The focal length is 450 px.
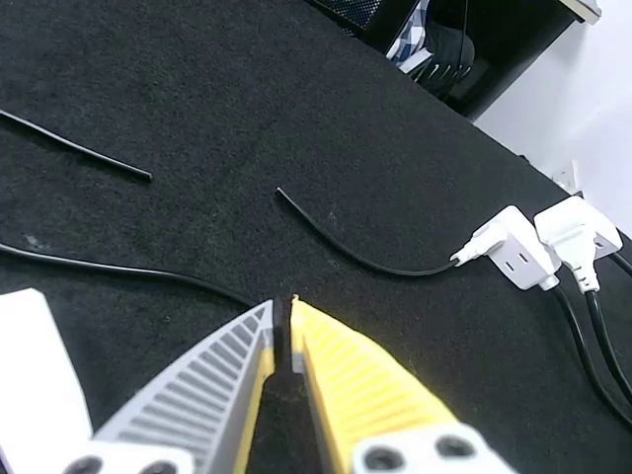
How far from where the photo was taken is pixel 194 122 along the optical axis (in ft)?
0.79

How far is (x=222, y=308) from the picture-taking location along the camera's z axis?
0.618 ft

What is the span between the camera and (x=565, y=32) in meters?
1.46

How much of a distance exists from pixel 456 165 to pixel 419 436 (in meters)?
0.30

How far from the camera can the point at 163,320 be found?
0.572ft

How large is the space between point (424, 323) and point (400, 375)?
143 mm

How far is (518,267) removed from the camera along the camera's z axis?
0.942 ft

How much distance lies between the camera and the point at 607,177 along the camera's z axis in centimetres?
140.9

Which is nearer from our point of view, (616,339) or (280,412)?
(280,412)

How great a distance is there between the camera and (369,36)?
581mm

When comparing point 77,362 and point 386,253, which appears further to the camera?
point 386,253

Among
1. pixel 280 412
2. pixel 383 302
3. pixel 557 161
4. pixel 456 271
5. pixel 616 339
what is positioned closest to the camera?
pixel 280 412

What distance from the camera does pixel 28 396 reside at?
0.390 feet

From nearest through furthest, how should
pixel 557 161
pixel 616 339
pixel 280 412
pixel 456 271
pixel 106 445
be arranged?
pixel 106 445 → pixel 280 412 → pixel 456 271 → pixel 616 339 → pixel 557 161

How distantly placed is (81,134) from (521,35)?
157.4cm

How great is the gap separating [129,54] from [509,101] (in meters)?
1.67

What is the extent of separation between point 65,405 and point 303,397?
0.09m

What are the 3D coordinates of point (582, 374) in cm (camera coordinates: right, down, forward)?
(16.9, 8.7, 27.7)

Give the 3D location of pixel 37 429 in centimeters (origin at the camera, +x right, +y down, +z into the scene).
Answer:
(-7.0, 5.1, 11.6)

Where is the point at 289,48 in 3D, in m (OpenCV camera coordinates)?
(-0.012, -0.133, 0.327)

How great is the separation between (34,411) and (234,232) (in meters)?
0.11

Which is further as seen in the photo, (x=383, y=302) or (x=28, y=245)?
(x=383, y=302)

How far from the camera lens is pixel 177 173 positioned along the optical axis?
8.54 inches
